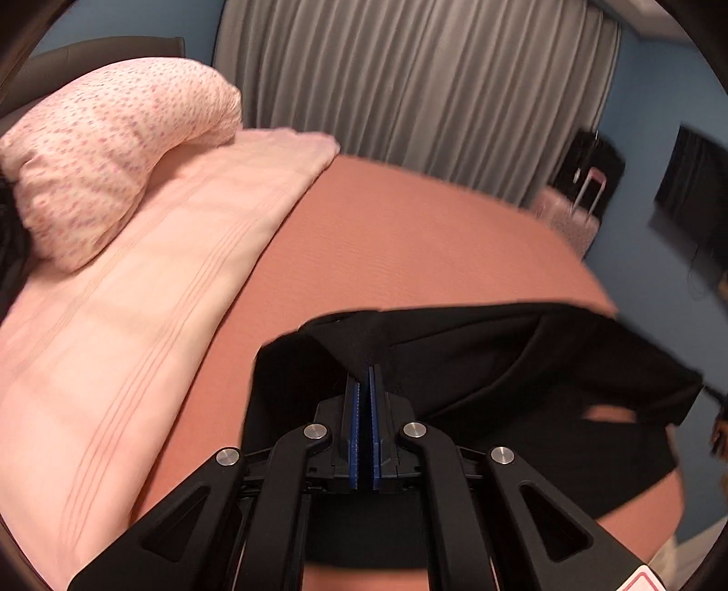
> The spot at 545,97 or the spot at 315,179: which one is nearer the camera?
The spot at 315,179.
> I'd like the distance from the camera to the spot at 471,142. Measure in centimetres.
Roughly 137.8cm.
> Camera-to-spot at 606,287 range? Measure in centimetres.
Roughly 118.7cm.
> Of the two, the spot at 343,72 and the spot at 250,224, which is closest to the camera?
The spot at 250,224.
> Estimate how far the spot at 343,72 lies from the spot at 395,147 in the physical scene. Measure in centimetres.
Roughly 54.4cm.
